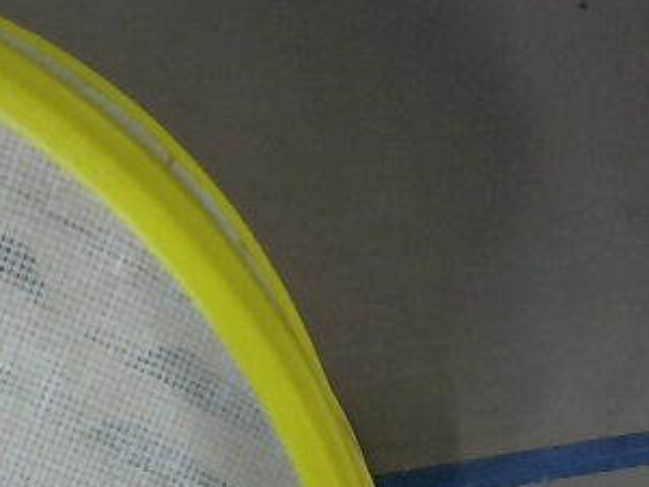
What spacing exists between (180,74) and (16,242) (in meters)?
0.13

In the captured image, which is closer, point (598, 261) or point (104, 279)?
point (104, 279)

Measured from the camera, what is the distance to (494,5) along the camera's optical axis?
11.05 inches

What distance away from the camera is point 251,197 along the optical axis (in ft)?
0.91

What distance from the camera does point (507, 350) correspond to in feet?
0.94

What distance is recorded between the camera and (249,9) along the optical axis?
27.6 centimetres

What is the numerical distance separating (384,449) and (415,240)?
0.06m

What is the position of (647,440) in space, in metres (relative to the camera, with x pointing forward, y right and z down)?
(0.289, 0.093, 0.057)

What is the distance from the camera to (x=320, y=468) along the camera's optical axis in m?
0.14

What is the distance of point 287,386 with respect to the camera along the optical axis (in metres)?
0.13

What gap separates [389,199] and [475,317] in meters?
0.04

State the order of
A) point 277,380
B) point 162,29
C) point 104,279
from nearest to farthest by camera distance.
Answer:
point 277,380, point 104,279, point 162,29

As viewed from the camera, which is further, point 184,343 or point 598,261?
point 598,261

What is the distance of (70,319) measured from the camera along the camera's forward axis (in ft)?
0.52

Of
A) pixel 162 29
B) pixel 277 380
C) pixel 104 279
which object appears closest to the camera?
pixel 277 380

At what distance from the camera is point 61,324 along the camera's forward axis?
0.517ft

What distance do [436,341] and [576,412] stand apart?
4.6 centimetres

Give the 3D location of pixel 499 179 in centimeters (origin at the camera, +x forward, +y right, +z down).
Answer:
(28.3, 4.8, -1.7)

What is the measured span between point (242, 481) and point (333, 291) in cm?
12.5

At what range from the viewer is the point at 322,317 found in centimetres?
28.1

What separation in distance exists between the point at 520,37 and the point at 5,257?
0.17m

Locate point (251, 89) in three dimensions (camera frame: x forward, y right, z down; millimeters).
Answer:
(277, -20, -42)
